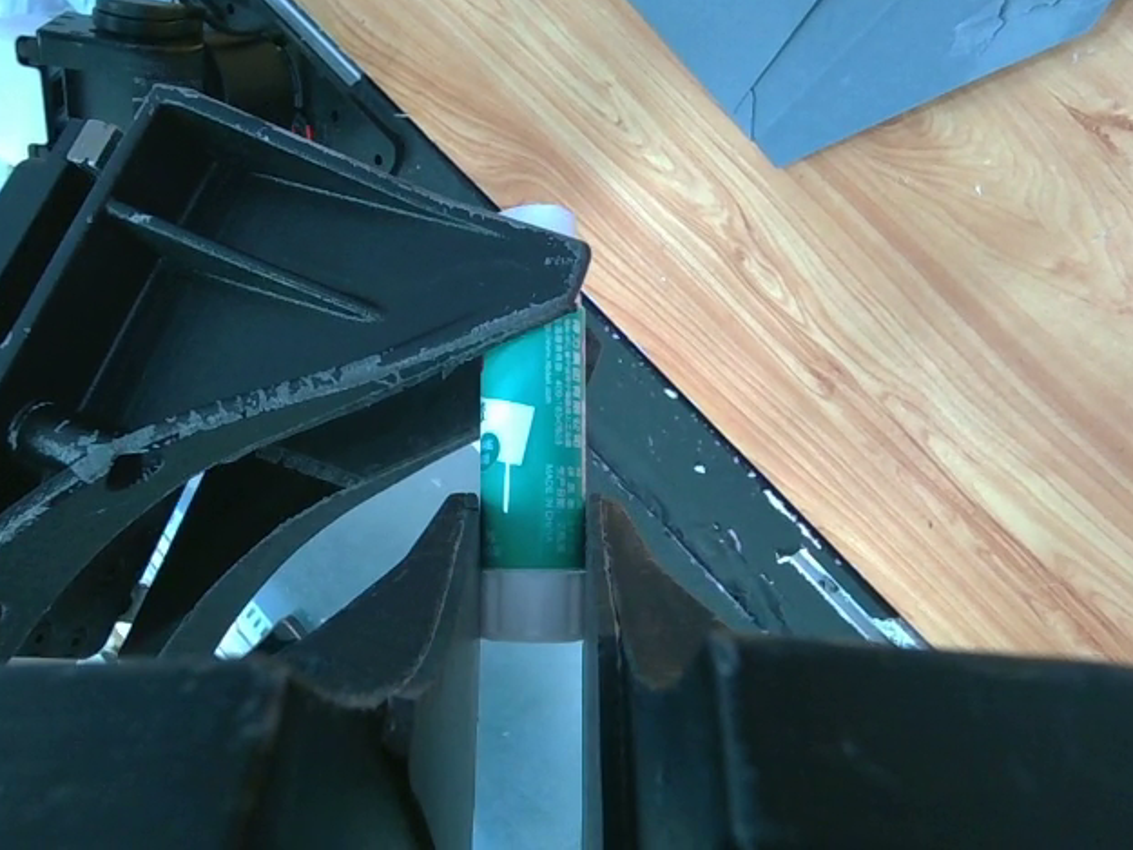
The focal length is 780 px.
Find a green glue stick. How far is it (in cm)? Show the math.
Location: (535, 368)
Edges: (532, 332), (532, 640)
Apparent size = 640 − 332 = 308 px
Real size ≈ 5.2 cm
Depth = focal length × real size ÷ apparent size = 780 × 5.2 ÷ 308 = 13.2 cm
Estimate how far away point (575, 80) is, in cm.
38.2
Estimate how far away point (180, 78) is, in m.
0.375
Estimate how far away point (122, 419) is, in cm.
13.0
